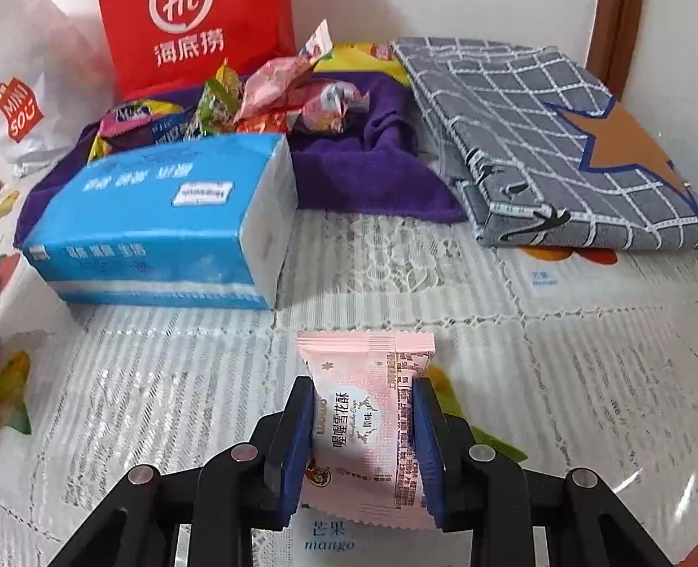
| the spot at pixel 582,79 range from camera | 0.287 m |
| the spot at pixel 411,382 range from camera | 0.107 m |
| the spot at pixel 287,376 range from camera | 0.146 m |
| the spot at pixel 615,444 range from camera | 0.111 m |
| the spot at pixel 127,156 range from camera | 0.171 m |
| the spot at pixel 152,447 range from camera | 0.121 m |
